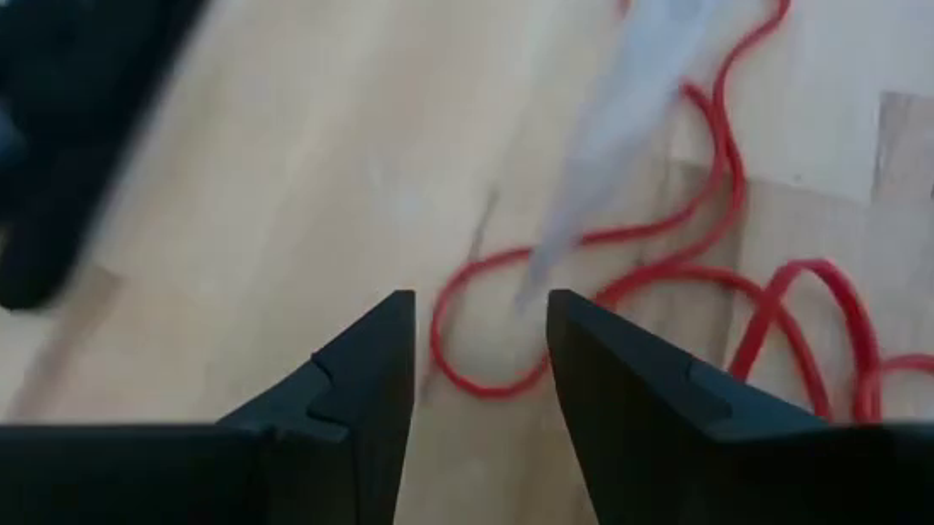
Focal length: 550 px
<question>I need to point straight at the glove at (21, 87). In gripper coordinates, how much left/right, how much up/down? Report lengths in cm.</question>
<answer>12.3 cm left; 3.9 cm up</answer>
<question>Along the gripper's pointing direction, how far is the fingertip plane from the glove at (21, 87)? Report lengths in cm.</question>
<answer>5.5 cm</answer>
